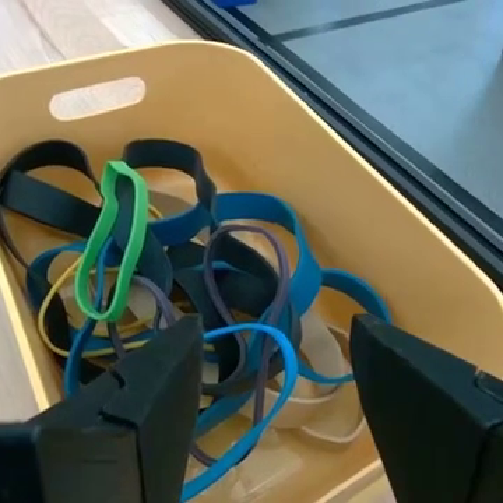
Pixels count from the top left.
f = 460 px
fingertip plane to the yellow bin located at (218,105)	15 centimetres
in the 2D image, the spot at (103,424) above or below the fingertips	below
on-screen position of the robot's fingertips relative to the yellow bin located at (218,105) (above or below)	below
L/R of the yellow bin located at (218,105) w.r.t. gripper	left
